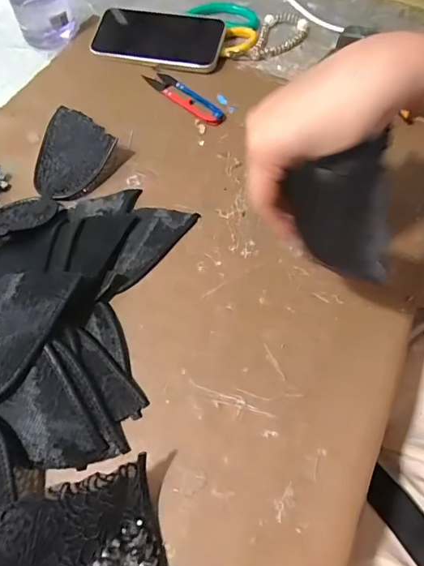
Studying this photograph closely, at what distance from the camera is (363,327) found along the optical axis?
37.0 centimetres

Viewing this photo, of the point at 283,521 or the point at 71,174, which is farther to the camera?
the point at 71,174

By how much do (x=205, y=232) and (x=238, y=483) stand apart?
0.679ft

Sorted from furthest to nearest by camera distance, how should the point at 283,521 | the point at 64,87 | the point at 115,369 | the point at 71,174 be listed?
1. the point at 64,87
2. the point at 71,174
3. the point at 115,369
4. the point at 283,521

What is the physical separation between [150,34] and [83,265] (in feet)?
1.02

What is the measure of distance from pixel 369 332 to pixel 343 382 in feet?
0.16

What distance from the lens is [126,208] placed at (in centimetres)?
42.1

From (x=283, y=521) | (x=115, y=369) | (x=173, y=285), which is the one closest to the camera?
(x=283, y=521)

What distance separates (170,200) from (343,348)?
20.6cm

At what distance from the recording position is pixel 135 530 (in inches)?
11.79

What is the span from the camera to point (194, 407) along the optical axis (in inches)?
13.64

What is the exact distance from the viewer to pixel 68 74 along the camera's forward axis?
52.4cm

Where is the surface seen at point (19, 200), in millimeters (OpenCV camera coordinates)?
(-187, -80, 433)

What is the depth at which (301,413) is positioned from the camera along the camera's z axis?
0.34 m

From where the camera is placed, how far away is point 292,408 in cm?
34.4

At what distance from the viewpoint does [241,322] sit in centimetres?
37.8

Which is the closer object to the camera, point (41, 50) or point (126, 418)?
point (126, 418)

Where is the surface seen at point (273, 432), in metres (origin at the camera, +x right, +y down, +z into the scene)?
(0.044, 0.107, 0.337)

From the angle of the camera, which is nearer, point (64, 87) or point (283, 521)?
point (283, 521)

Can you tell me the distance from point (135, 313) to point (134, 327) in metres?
0.01

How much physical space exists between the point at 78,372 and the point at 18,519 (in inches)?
3.86

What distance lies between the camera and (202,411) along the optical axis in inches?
13.58

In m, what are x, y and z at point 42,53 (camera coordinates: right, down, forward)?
(-0.213, -0.289, 0.545)
